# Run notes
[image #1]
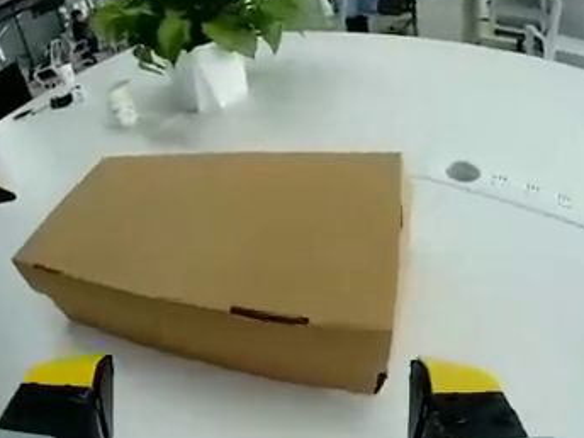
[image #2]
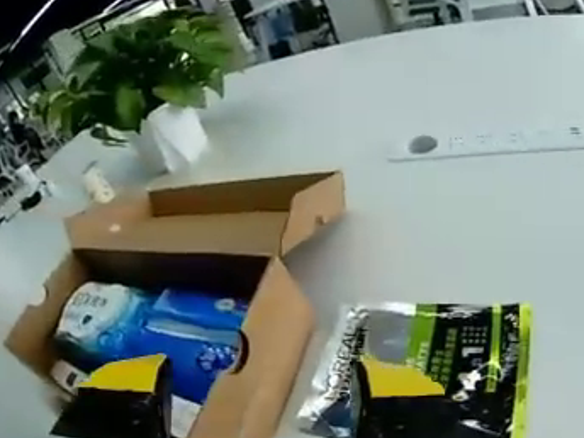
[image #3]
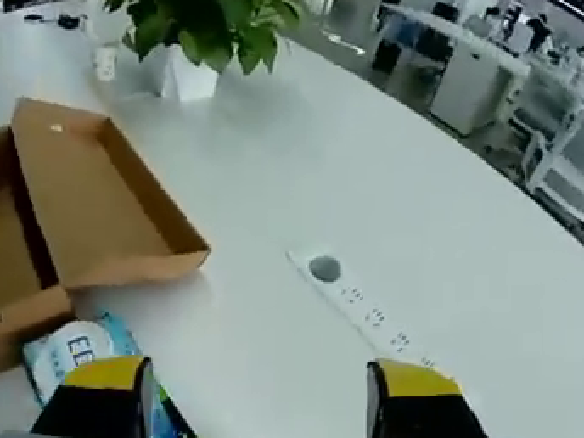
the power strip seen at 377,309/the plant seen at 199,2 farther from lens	The plant.
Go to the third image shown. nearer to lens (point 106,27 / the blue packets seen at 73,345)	The blue packets seen at 73,345.
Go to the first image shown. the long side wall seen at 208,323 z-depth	194 mm.
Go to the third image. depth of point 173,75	598 mm.
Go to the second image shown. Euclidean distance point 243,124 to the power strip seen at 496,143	494 mm.
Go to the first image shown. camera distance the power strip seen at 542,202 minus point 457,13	-1999 mm.
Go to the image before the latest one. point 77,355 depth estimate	301 mm.
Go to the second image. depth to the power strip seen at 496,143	381 mm.
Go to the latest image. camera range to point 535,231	635 mm.
